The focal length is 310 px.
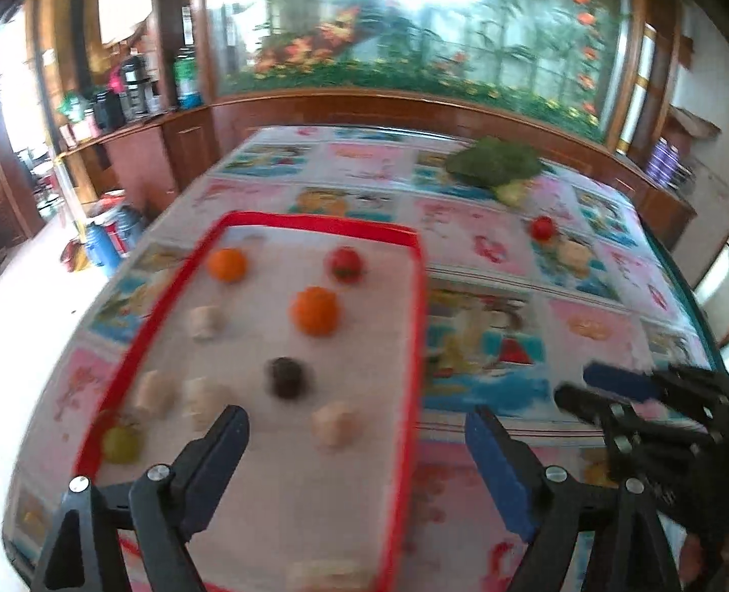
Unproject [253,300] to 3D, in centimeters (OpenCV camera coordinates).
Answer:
(-9.2, 0.2, 24.6)

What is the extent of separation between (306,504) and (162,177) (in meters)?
1.533

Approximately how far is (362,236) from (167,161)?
4.331ft

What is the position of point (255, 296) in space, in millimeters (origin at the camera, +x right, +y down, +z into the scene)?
(-91, -1, 249)

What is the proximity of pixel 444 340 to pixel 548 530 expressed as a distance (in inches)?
7.35

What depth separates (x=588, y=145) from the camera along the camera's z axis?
0.959 metres

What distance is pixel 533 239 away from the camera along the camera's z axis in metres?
0.336

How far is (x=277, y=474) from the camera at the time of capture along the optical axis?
0.155 m

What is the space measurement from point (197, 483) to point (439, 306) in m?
0.223

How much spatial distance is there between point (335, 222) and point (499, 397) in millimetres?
205

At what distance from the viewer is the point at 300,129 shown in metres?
0.529

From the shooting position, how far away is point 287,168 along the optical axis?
423mm

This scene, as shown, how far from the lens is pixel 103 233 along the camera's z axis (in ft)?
3.747

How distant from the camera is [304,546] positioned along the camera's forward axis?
0.127 meters

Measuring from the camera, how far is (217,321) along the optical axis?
0.714ft

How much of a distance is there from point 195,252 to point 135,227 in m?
1.405

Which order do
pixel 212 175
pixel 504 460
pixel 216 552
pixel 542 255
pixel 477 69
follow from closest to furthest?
pixel 504 460, pixel 216 552, pixel 542 255, pixel 212 175, pixel 477 69

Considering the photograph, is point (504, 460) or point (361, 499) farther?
point (361, 499)

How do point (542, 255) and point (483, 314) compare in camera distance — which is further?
point (542, 255)

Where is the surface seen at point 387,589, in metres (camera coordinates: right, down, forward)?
(0.012, 0.134, 0.095)

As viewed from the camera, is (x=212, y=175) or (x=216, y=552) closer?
(x=216, y=552)

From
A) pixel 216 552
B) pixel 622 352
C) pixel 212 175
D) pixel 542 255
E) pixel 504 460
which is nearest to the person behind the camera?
pixel 504 460

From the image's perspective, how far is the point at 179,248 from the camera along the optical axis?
0.953ft
